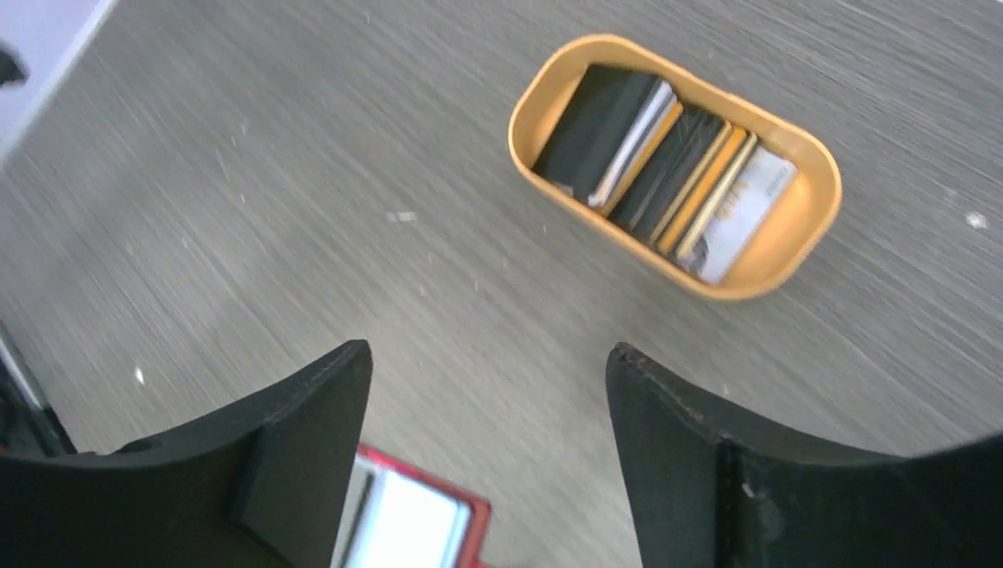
how long is the tray at (795, 225)
A: 19 cm
B: 10 cm
C: 3 cm
D: 6 cm
Answer:
A
